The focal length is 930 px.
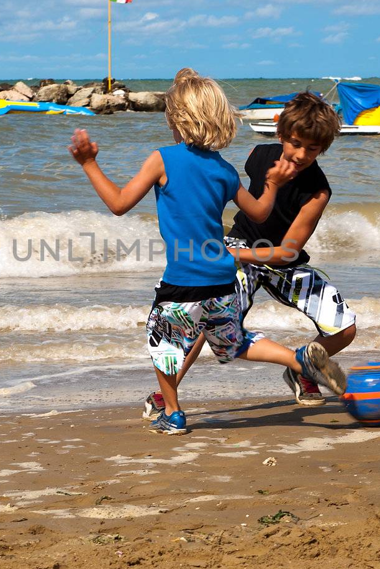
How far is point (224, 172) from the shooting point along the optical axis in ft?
14.0

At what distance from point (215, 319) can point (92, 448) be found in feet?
2.77

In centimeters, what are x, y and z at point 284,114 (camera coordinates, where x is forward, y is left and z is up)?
(452, -46, 83)

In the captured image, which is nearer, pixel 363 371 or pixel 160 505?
pixel 160 505

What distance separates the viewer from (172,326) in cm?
448

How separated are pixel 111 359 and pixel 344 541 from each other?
12.5ft

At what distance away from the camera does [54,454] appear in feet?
14.3

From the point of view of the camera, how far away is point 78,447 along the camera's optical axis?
4.44 metres

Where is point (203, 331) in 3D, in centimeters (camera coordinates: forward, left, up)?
(454, -6, -22)

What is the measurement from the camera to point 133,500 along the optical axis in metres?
3.63

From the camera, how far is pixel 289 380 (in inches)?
198

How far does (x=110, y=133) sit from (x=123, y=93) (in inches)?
531

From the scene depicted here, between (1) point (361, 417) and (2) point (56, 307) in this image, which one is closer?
(1) point (361, 417)

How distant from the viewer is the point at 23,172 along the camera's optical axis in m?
17.4

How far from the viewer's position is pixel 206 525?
131 inches

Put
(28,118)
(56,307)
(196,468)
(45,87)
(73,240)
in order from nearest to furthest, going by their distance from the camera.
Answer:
1. (196,468)
2. (56,307)
3. (73,240)
4. (28,118)
5. (45,87)

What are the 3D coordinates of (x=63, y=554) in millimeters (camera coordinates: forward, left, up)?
(3034, 411, -871)

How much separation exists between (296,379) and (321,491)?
1.32 meters

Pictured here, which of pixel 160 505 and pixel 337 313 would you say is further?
pixel 337 313

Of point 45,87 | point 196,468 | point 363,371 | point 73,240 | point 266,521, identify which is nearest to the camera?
point 266,521

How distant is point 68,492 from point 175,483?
439 mm

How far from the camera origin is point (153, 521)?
337 centimetres

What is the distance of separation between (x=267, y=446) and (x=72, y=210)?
393 inches
